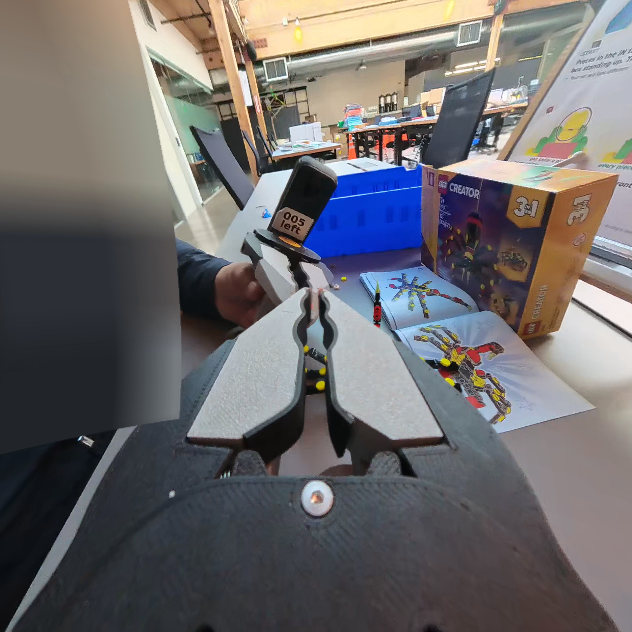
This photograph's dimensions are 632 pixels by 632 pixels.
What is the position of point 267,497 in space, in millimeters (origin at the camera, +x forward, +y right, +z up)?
(50, -9, -34)

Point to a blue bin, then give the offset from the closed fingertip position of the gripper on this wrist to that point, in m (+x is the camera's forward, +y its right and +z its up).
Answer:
[369,219], offset (0.285, 0.089, 0.146)

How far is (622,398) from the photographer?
0.659 feet

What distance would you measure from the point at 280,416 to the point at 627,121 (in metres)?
0.38

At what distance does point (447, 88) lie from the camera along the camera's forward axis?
1.48 m

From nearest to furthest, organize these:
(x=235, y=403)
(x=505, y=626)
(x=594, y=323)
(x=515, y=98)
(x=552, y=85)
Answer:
(x=505, y=626), (x=235, y=403), (x=594, y=323), (x=552, y=85), (x=515, y=98)

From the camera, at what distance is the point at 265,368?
8.4 centimetres

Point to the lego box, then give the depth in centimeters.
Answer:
(506, 246), 23.6 centimeters

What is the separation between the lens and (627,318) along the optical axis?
10.26 inches

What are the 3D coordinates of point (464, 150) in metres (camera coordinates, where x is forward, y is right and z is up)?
(1.247, 0.699, 0.777)

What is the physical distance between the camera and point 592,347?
0.797 feet

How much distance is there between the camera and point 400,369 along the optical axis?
0.276 ft

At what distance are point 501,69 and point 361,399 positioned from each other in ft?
23.13

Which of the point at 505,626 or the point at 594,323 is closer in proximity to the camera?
the point at 505,626

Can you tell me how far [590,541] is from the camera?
141 millimetres

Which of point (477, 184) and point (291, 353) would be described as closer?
point (291, 353)

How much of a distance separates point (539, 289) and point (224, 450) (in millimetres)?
273

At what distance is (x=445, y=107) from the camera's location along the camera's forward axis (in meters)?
1.48

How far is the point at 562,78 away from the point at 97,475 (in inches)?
23.28
